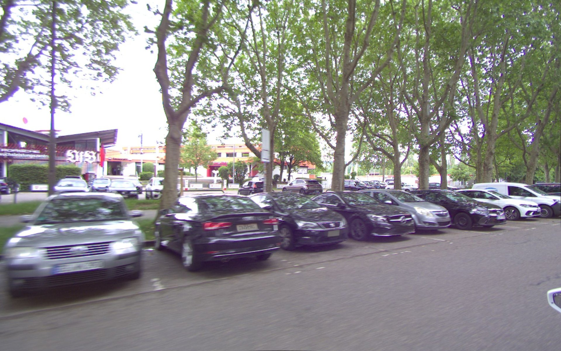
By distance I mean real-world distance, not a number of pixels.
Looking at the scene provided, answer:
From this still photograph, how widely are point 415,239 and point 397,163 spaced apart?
773 inches

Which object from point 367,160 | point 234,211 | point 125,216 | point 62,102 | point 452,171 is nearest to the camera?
point 234,211

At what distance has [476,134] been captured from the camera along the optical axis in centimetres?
3830

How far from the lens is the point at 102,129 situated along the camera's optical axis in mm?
34440

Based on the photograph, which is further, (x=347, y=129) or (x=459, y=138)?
(x=459, y=138)

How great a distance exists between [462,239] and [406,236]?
1.43 m

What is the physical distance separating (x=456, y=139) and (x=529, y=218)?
25.8 meters

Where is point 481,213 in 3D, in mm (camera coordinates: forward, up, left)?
(9871, -1165, -6827)

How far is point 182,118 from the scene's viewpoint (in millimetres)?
10140

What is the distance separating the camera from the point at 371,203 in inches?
344

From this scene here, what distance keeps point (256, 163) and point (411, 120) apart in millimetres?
21235

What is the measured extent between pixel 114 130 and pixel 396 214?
39255 mm

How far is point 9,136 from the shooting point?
31.0m

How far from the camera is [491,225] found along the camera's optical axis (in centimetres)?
1058

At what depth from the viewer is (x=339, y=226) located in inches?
273

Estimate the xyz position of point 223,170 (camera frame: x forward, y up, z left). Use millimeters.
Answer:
(43018, 1032, 8863)

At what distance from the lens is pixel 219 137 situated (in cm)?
2525

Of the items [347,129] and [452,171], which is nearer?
[347,129]

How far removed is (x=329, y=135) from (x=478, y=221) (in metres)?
24.3

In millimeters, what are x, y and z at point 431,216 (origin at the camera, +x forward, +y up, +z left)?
(9132, -1191, -4738)

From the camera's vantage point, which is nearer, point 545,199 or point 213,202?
point 213,202

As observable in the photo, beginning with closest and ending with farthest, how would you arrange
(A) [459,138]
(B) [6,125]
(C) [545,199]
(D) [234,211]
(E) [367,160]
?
(D) [234,211]
(C) [545,199]
(B) [6,125]
(A) [459,138]
(E) [367,160]

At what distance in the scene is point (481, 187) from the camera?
14.7 m
